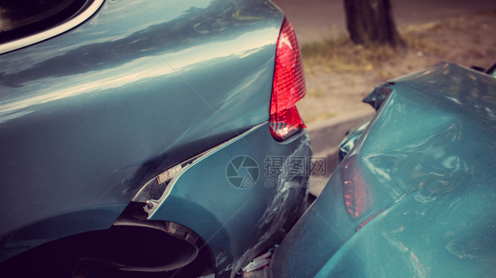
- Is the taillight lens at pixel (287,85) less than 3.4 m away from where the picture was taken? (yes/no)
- Yes.
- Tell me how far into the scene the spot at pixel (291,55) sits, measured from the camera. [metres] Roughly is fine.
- About 1.69 m.
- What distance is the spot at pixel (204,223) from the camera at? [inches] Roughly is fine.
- 63 in or so.
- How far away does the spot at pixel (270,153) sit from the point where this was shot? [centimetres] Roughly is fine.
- Maybe 171 cm.
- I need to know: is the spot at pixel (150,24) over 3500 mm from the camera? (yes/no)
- No.
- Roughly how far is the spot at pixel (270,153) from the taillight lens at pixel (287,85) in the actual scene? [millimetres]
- About 225 mm, straight-line.
